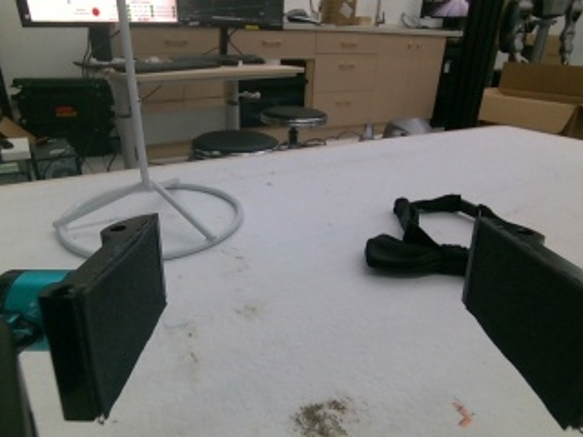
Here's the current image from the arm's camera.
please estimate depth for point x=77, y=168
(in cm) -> 151.1
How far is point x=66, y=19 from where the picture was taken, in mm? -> 1394
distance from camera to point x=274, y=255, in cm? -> 26.5
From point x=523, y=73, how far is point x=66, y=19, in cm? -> 224.2
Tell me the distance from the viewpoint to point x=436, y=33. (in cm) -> 340.3
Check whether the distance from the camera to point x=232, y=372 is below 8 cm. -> No
